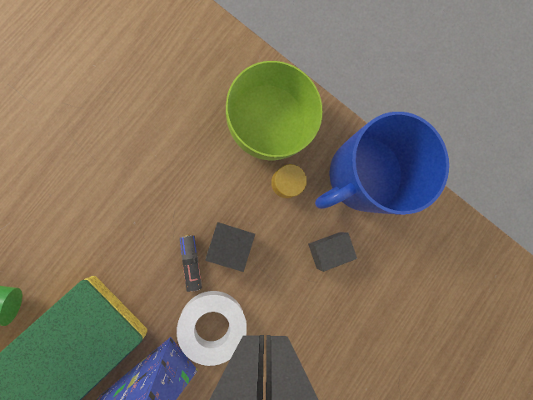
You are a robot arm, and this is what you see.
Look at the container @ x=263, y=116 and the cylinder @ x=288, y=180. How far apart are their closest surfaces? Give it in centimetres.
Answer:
0.6cm
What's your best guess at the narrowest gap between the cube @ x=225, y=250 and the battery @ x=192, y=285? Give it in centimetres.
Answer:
0.7cm
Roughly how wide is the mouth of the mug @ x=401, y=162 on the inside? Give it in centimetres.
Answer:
8.2cm
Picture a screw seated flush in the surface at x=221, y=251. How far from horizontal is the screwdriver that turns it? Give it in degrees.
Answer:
90 degrees
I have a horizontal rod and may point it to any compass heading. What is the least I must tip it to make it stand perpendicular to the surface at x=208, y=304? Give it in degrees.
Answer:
90 degrees
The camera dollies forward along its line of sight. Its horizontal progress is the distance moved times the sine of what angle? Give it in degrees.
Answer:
10 degrees
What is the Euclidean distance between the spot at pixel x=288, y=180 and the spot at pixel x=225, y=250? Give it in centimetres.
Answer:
8.8cm
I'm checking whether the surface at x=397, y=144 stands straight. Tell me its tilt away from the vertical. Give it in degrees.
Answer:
5 degrees
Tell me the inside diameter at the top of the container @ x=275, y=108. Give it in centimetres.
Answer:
8.4cm
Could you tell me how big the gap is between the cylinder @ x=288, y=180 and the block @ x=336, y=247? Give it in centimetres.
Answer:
4.9cm
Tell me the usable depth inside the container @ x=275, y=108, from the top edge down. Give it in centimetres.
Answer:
3.9cm
